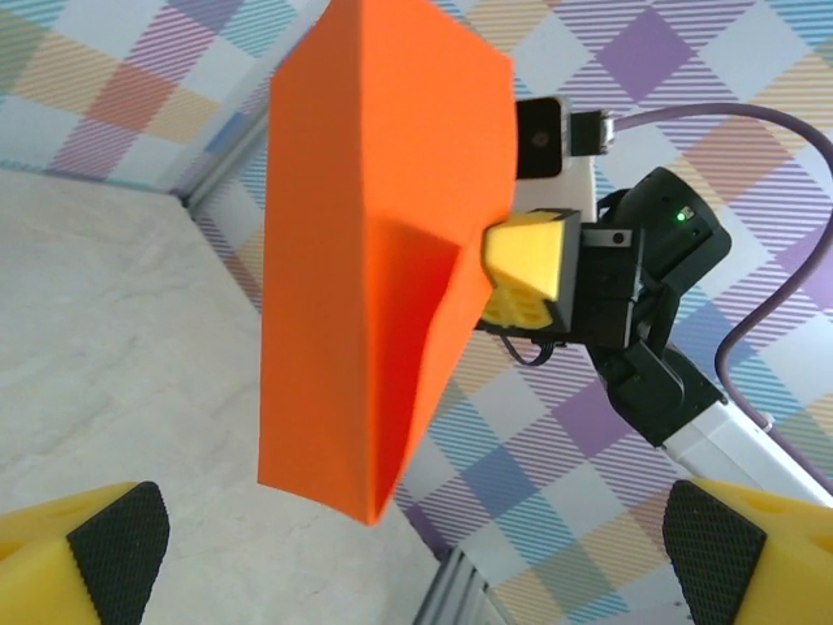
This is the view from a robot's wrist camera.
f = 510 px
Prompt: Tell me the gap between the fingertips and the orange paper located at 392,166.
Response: approx 112 millimeters

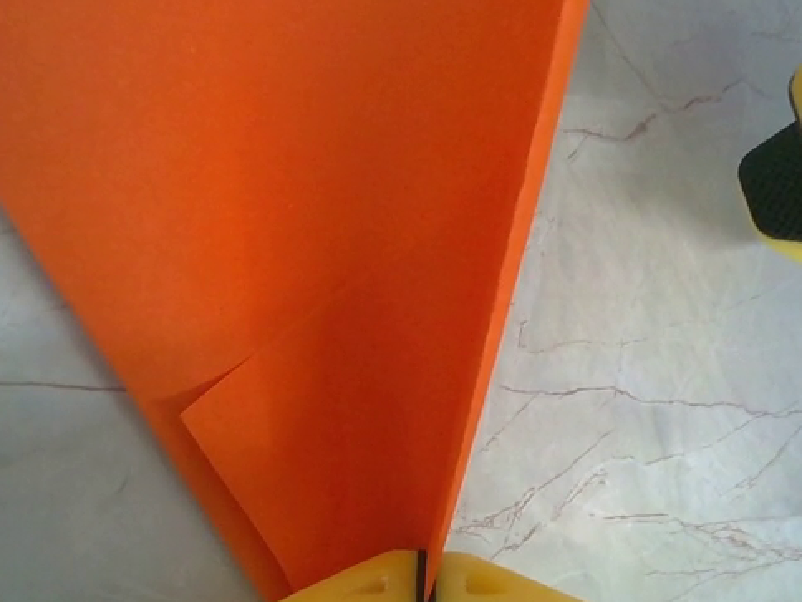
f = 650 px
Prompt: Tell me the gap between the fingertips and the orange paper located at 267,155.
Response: approx 64 millimeters

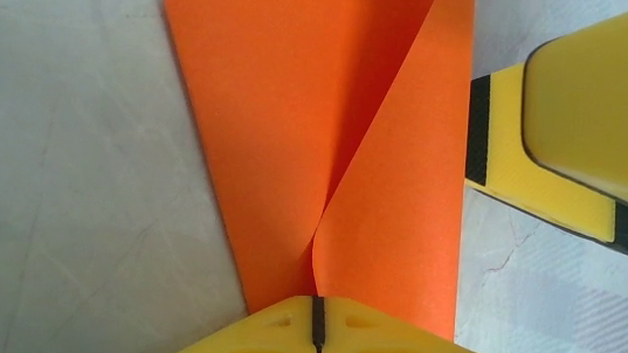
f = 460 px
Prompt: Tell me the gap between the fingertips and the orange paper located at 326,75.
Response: approx 50 millimeters

